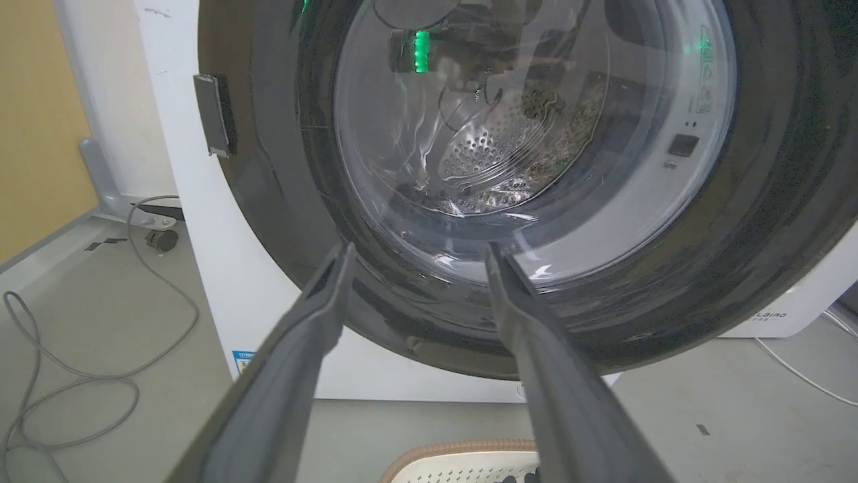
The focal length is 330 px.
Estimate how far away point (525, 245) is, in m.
0.399
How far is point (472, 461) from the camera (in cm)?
38.3
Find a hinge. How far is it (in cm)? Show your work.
Location: (214, 114)
Edge pixels: (209, 74), (224, 158)
Size in the image = sqrt((224 - 209)**2 + (158 - 74)**2) = 85 px
Real size ~ 6.1 cm
Distance = focal length * real size / size in the image = 330 * 6.1 / 85 = 23.7 cm
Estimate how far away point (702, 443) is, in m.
0.559
